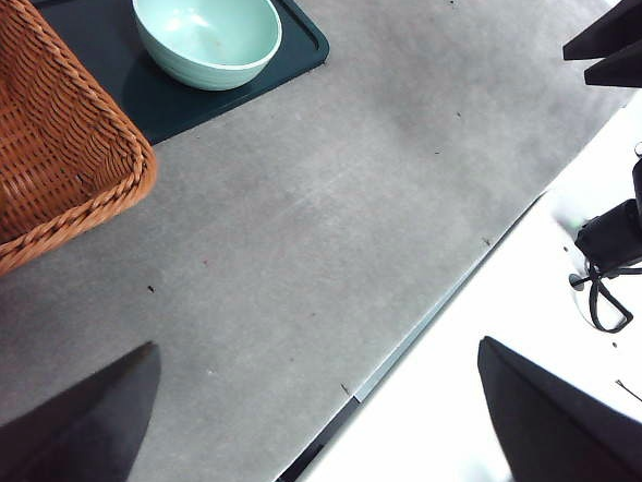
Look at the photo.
the point at (573, 377) depth from viewpoint - 45.9cm
which farther the point at (574, 294) vs the point at (433, 450) - the point at (574, 294)
greater camera distance (the point at (572, 430), the point at (238, 144)) - the point at (238, 144)
distance from camera to the point at (435, 349) - 41.7cm
the point at (412, 405) depth from viewpoint - 38.7cm
